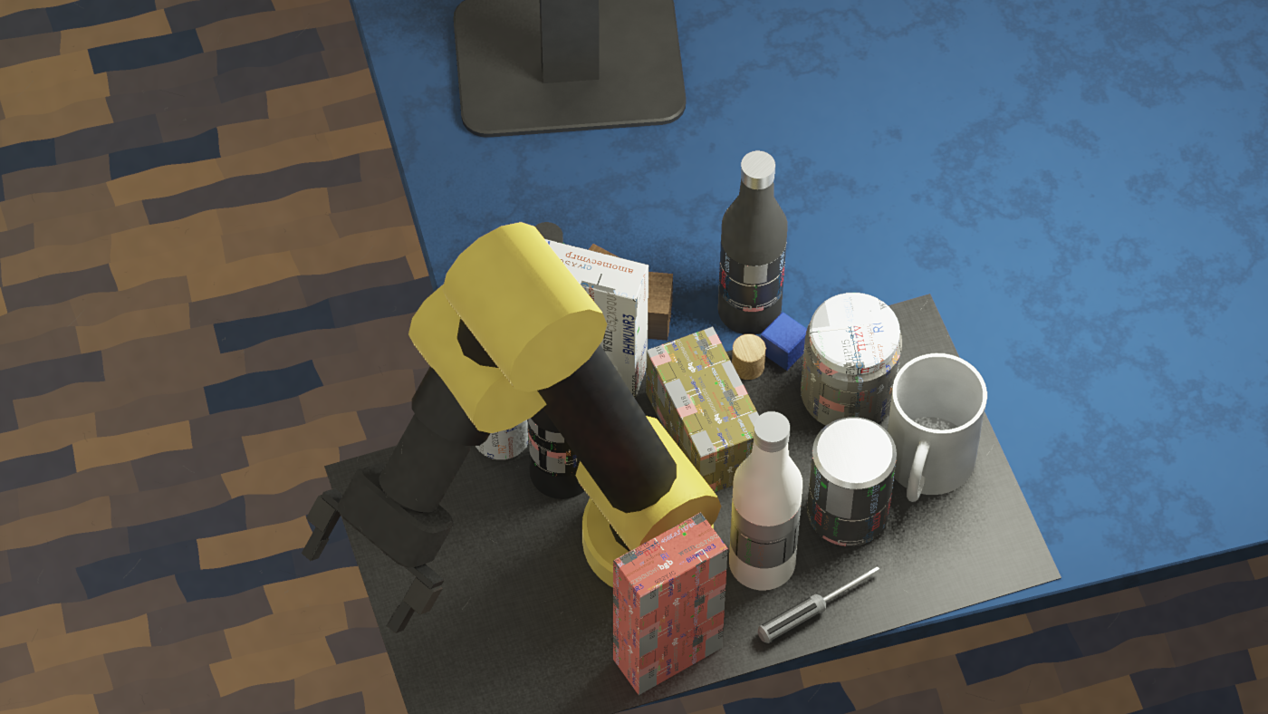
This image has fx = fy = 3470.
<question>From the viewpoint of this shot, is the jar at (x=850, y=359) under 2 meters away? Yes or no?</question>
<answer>no</answer>
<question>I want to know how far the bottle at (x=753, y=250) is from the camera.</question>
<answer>3.13 meters</answer>
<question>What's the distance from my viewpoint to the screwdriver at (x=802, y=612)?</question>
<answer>3.07 meters</answer>
